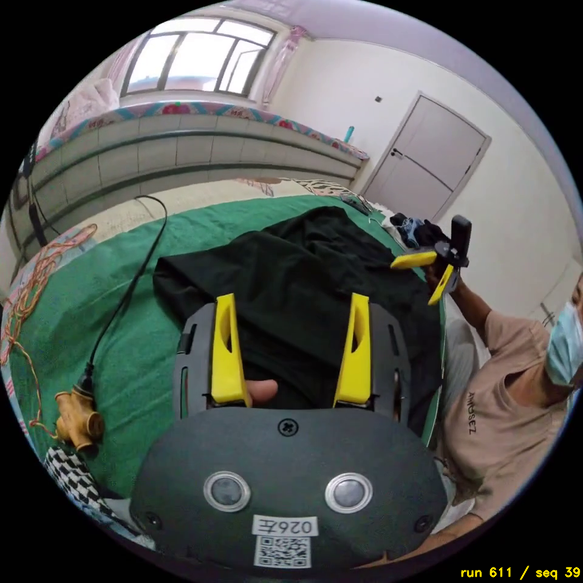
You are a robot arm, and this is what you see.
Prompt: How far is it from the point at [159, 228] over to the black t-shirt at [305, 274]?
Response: approx. 30.8 cm

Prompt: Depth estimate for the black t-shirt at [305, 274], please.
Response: approx. 30.3 cm

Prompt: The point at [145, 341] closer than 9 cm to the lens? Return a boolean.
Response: false

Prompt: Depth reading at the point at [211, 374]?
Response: approx. 6.8 cm

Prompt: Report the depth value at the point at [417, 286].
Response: approx. 49.5 cm

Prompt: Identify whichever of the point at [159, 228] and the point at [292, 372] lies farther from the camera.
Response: the point at [159, 228]

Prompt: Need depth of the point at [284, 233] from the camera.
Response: approx. 36.2 cm

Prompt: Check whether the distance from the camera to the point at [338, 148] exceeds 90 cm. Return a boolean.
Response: true

